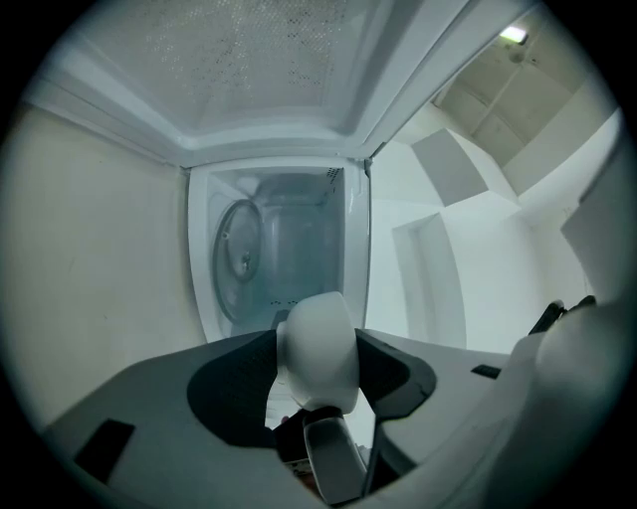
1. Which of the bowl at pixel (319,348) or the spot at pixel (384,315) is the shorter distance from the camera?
The bowl at pixel (319,348).
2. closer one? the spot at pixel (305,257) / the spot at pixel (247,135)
The spot at pixel (247,135).
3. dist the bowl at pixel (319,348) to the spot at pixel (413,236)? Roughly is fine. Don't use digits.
Seventy centimetres.
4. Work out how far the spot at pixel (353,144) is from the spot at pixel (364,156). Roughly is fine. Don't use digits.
Three centimetres.
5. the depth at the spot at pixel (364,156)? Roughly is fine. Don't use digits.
Fifteen centimetres.
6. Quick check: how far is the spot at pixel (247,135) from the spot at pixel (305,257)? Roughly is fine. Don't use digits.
Thirty-six centimetres.
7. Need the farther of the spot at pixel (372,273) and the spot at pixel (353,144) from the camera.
The spot at pixel (372,273).
